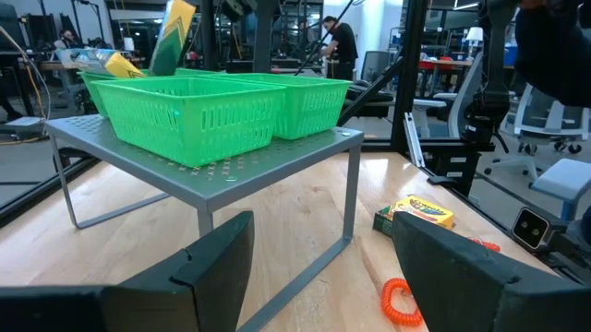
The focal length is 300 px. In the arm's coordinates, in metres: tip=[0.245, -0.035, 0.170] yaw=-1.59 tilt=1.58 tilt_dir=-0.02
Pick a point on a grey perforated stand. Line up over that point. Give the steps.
Grey perforated stand: at (210, 185)
Spot straight below the gripper: below the image
Error right in the image ≈ -0.073 m
Error up in the image ≈ 0.098 m
Image right, in the arm's axes = (cos(yaw), sin(yaw)) = (cos(-1.59), sin(-1.59)) = (-0.019, -1.000)
Image up, in the arm's axes = (-sin(yaw), cos(yaw)) = (1.000, -0.019)
Move = error right × image right + error up × image up = -0.073 × (-0.019, -1.000) + 0.098 × (1.000, -0.019) = (0.099, 0.071) m
New position = tip + move = (0.245, -0.035) + (0.099, 0.071) = (0.344, 0.036) m
Distance to move = √(0.099² + 0.071²) = 0.122 m
Already lined up (within 0.02 m)? 0.122 ≥ 0.02, so no
